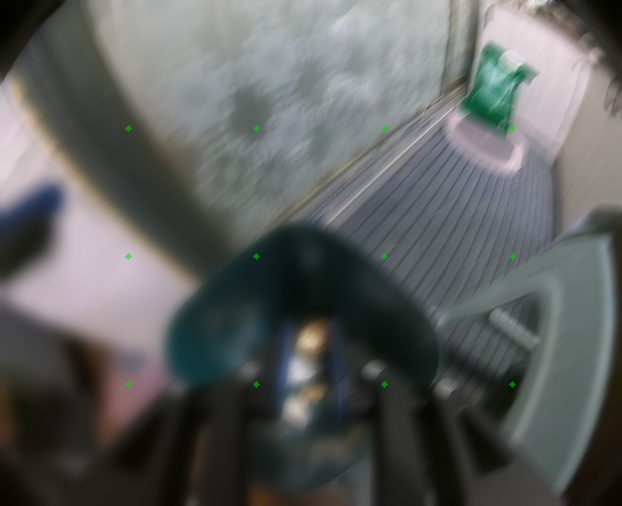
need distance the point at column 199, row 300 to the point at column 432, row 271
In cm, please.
48.2
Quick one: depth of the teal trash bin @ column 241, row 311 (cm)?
30.2
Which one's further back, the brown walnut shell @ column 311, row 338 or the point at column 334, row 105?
point at column 334, row 105
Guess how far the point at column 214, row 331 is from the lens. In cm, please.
27.3
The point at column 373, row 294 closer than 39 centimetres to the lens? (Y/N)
Y
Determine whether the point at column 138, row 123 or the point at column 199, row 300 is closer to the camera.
point at column 138, row 123
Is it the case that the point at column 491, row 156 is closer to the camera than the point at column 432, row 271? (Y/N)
N
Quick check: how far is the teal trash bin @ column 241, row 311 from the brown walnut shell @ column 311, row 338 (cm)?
20.6
